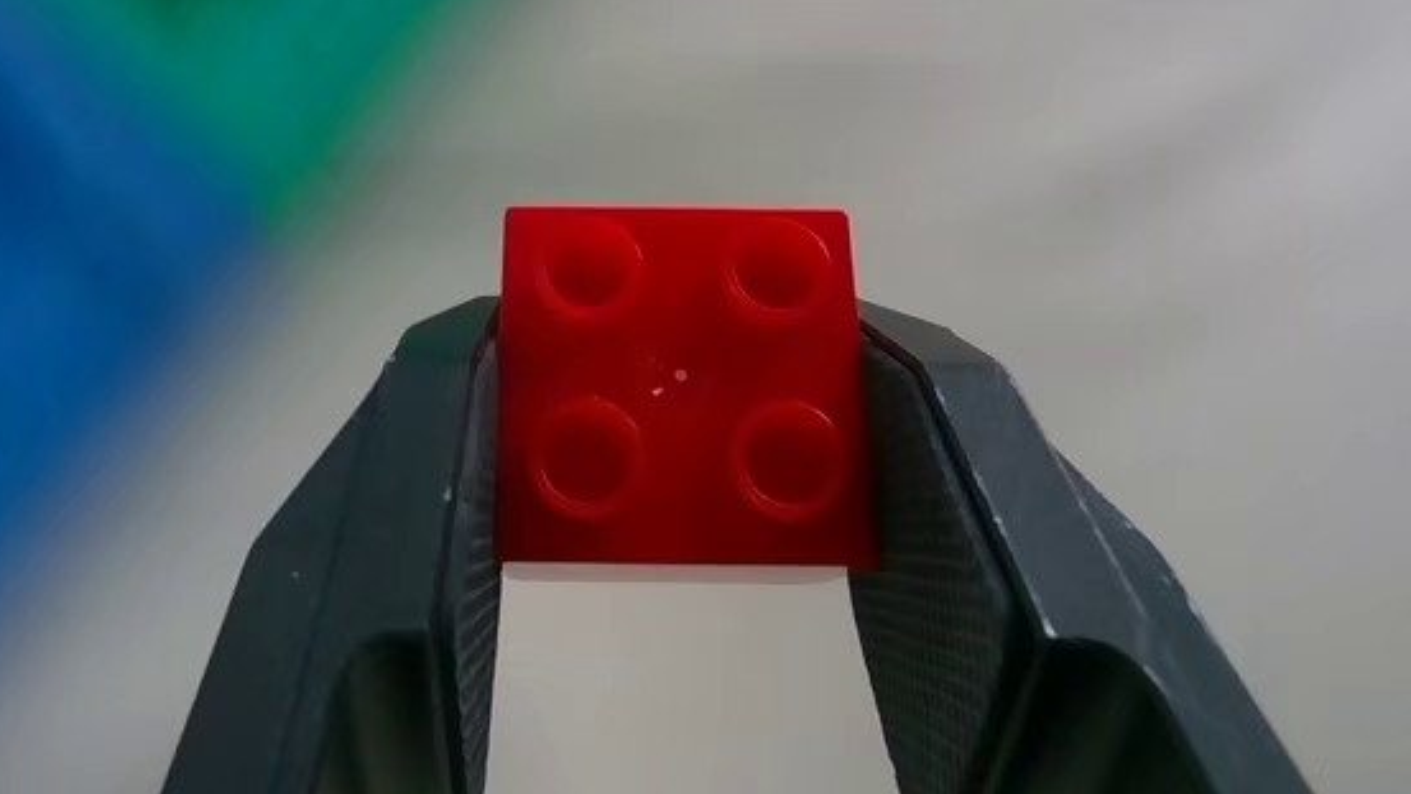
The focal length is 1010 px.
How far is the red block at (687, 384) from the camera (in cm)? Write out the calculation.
True size ≈ 3.1 cm
Edge pixels: (685, 566), (690, 208)
Size in the image = √((690 − 685)² + (566 − 208)²) = 358 px
Depth = focal length × true size ÷ size in the image = 1010 × 3.1 ÷ 358 = 8.7 cm
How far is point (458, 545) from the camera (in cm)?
6.7
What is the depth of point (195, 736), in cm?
5.7
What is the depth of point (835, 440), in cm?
8.4
